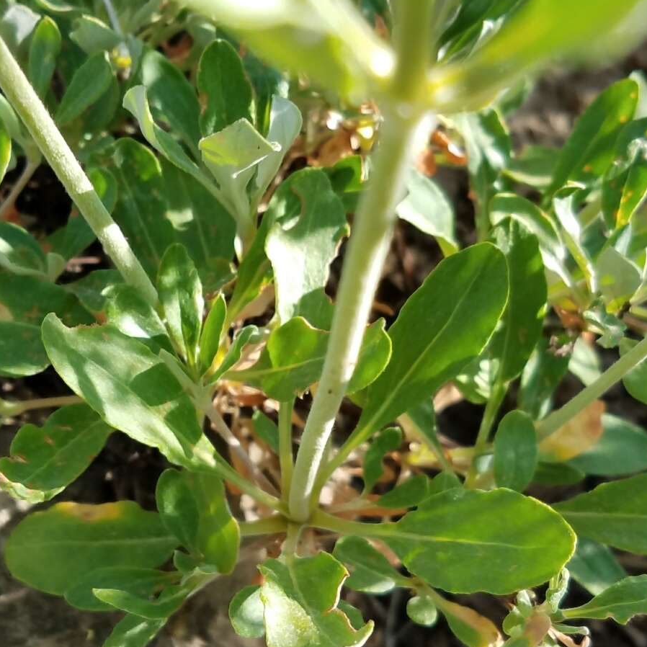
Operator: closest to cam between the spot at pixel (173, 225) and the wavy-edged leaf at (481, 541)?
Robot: wavy-edged leaf at (481, 541)
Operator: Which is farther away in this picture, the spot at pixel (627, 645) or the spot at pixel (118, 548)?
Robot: spot at pixel (627, 645)
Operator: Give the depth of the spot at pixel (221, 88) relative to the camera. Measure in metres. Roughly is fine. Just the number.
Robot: 0.24
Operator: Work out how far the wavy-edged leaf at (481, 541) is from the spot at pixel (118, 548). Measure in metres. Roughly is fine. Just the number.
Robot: 0.07
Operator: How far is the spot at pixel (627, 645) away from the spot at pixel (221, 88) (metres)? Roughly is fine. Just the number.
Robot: 0.17
